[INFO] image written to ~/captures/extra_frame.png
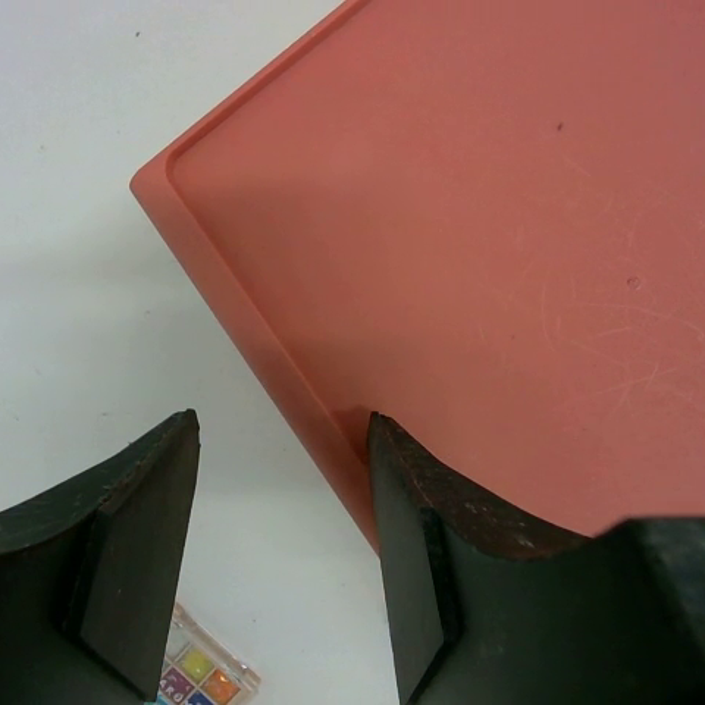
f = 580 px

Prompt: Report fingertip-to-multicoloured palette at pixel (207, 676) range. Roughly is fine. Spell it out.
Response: Two hundred forty-seven millimetres.

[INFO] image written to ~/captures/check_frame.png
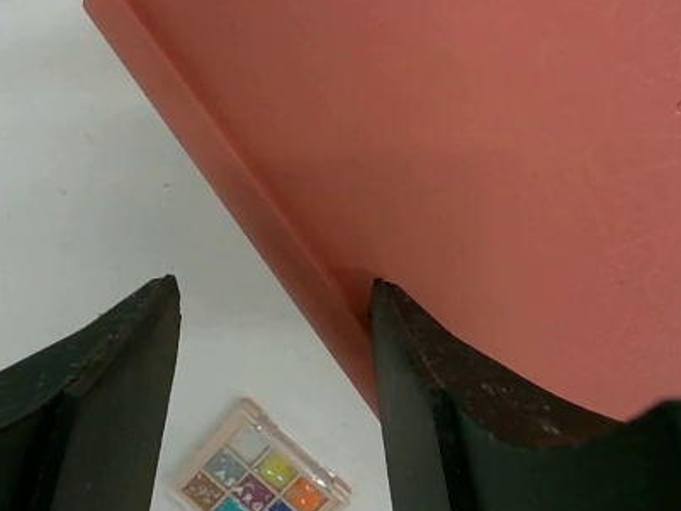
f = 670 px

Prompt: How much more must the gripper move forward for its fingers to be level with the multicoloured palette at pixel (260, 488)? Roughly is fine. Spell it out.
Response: Twenty-seven millimetres.

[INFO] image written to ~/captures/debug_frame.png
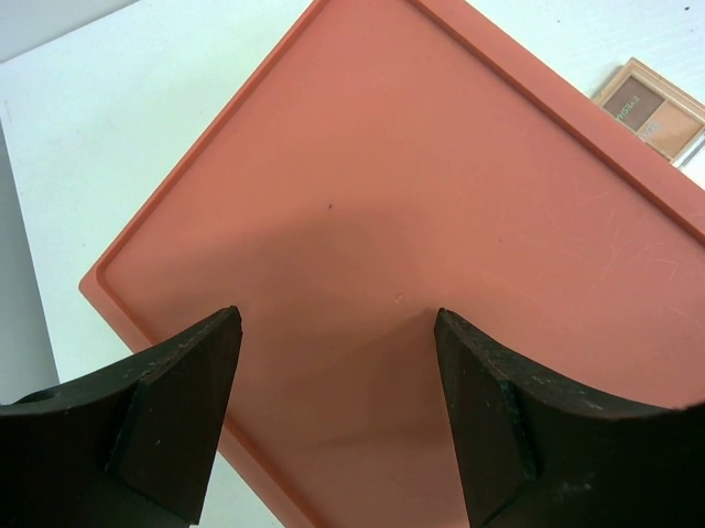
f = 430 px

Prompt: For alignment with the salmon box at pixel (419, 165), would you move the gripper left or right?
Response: Right.

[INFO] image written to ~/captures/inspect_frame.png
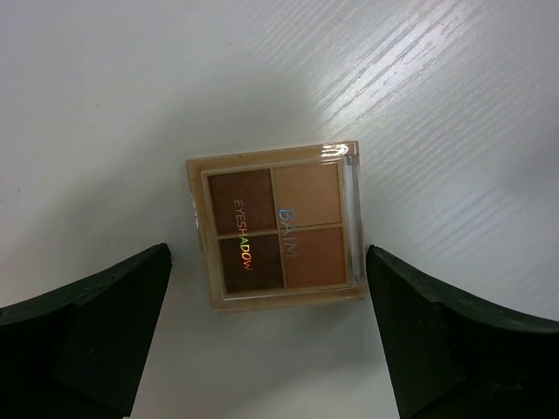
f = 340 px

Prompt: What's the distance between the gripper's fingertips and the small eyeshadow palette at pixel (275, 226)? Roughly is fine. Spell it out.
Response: Eighteen millimetres.

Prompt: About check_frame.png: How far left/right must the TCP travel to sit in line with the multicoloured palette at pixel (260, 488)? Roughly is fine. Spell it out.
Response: Left by fifteen millimetres.

